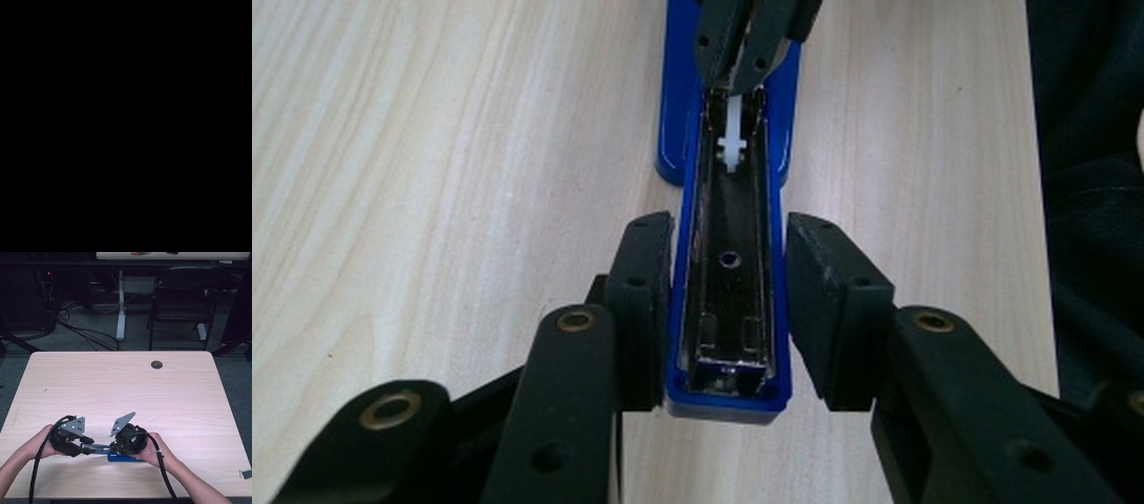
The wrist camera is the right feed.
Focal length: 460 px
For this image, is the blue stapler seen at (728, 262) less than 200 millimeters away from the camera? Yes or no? yes
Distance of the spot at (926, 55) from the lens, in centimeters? around 19.4 centimeters
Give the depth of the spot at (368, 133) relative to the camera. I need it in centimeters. around 17.4 centimeters
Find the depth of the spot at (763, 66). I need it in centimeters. around 11.6 centimeters
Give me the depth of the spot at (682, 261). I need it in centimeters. around 9.1 centimeters
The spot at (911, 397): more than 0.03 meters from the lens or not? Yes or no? yes
